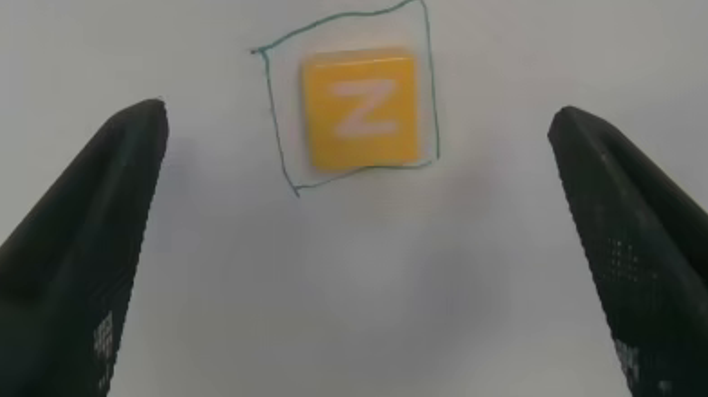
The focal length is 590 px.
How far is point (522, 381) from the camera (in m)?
0.21
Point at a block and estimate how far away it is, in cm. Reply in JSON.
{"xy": [358, 82], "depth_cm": 16.0}
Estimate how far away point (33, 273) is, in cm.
8.2
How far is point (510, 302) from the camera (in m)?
0.20
